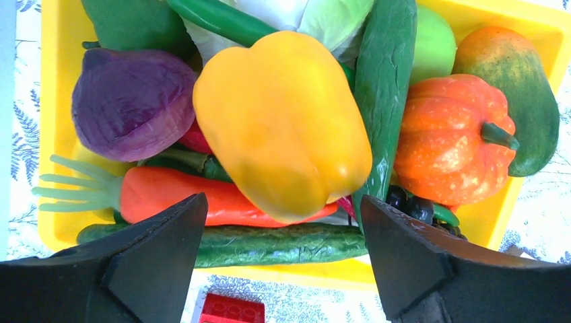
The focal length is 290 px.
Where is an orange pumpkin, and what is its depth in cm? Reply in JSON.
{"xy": [458, 145], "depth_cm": 15.0}
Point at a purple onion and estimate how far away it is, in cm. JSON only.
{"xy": [131, 105], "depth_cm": 14.9}
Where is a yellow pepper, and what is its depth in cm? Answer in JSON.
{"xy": [278, 116], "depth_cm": 11.5}
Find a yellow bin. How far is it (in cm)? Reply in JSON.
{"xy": [542, 23], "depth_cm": 20.9}
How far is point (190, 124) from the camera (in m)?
0.177
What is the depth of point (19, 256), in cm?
28.4
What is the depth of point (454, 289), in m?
0.068
